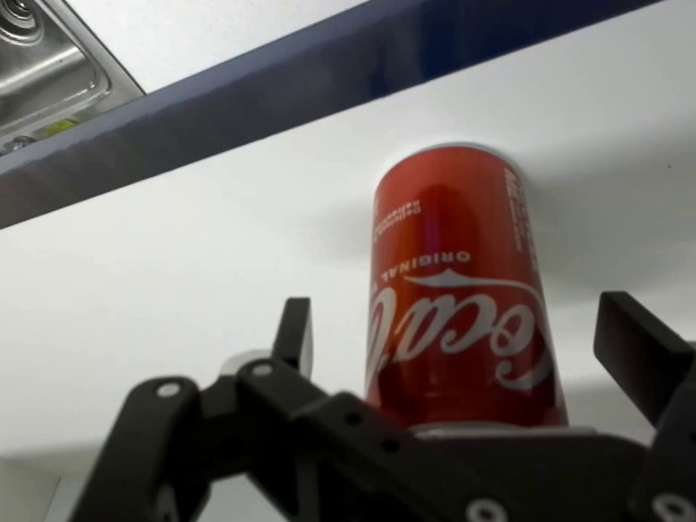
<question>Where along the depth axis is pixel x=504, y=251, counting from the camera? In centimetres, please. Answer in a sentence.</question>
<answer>That's 15.6 cm.</answer>
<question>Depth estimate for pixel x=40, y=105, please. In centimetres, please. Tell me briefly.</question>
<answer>Close to 104.7 cm.</answer>
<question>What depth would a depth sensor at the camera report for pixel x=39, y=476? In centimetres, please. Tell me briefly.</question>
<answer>Roughly 55.7 cm.</answer>
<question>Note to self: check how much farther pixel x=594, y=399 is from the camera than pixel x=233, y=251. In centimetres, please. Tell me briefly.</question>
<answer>By about 9.4 cm.</answer>
